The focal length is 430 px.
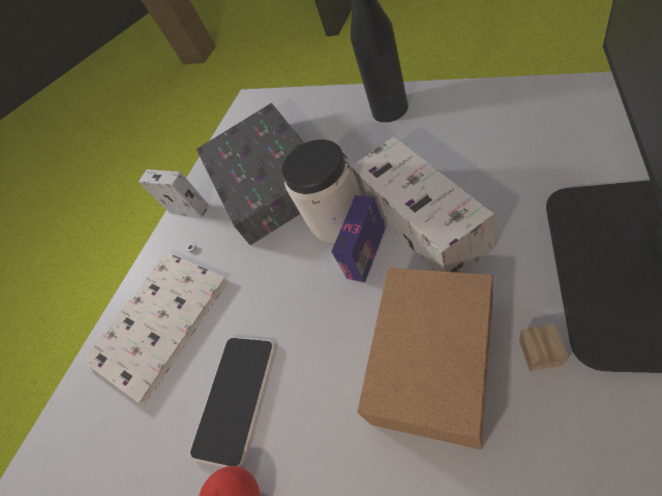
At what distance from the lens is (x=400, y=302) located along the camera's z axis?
439 mm

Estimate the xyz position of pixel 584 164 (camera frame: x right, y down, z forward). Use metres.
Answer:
(0.316, -0.104, 0.529)

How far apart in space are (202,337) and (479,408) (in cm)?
36.0

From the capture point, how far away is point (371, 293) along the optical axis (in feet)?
1.714

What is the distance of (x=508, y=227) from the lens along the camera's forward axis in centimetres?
51.4

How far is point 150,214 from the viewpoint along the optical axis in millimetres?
1746

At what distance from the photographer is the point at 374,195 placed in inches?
21.07

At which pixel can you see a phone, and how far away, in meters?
(233, 402), 0.491 meters

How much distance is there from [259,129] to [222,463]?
0.483 meters

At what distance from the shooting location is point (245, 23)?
7.948 ft

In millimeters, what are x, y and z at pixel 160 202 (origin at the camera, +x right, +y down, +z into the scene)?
(-278, -75, 695)

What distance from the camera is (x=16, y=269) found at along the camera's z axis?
1823 mm

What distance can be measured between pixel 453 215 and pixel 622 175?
223mm

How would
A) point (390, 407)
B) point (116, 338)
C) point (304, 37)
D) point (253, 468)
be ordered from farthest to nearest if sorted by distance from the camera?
point (304, 37), point (116, 338), point (253, 468), point (390, 407)

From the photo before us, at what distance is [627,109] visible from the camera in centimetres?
45.9

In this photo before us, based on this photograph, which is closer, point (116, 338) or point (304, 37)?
point (116, 338)

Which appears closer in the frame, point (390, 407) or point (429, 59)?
point (390, 407)

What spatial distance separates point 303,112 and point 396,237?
0.338 metres

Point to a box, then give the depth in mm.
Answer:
(174,192), 647 mm
